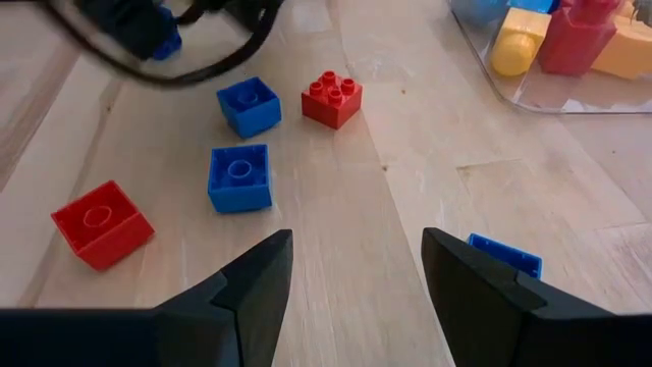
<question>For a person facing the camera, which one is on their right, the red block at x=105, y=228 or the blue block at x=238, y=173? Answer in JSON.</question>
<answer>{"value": "the red block"}</answer>
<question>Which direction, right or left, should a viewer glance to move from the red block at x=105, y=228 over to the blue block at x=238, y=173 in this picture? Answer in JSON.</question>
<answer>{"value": "right"}</answer>
